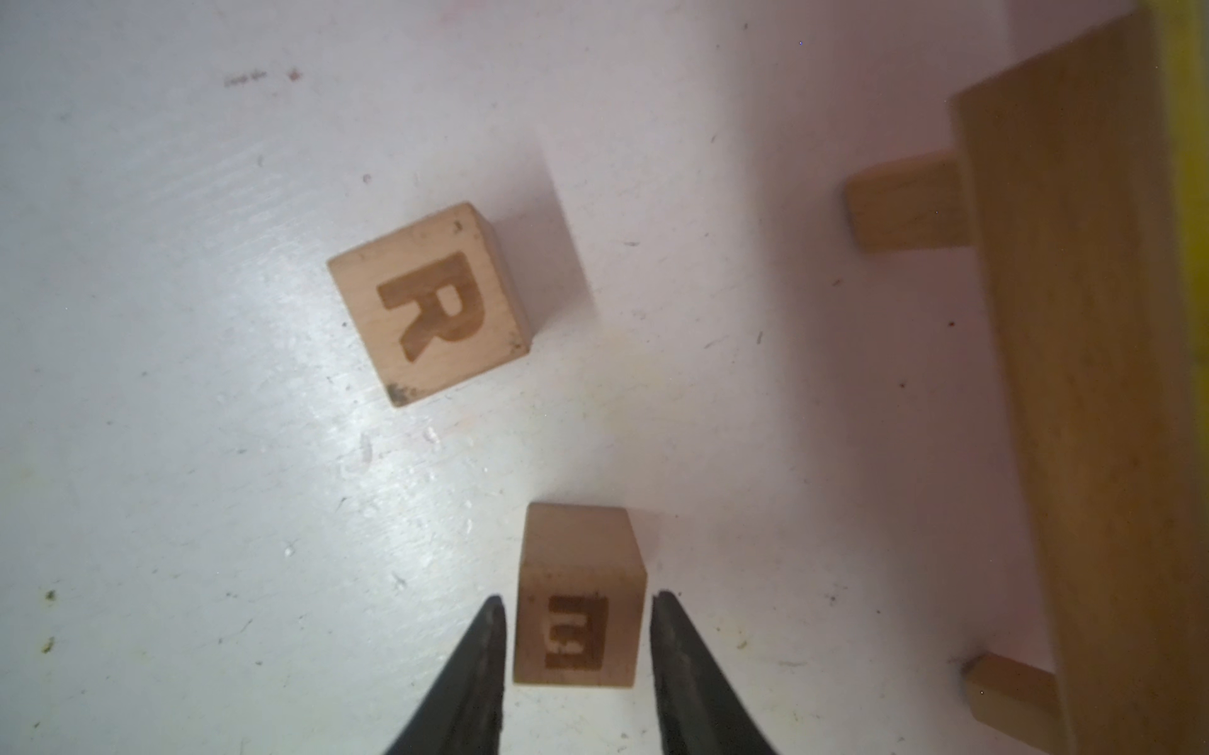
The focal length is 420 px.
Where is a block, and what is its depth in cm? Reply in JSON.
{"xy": [425, 287], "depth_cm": 8.1}
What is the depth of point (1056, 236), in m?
0.076
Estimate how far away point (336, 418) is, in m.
0.114
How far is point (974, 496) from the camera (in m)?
0.132
